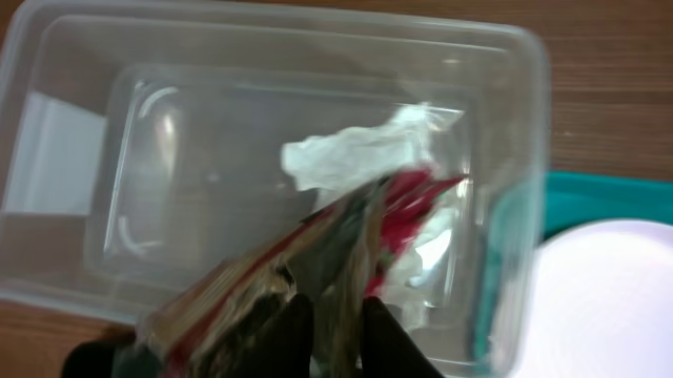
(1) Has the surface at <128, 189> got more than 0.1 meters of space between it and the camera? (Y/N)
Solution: Y
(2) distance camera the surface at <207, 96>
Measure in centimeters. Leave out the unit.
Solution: 30
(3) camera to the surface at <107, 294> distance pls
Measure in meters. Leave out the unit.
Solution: 0.29
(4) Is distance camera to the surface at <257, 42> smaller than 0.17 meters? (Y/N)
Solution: N
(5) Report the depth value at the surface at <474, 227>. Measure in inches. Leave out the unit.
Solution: 10
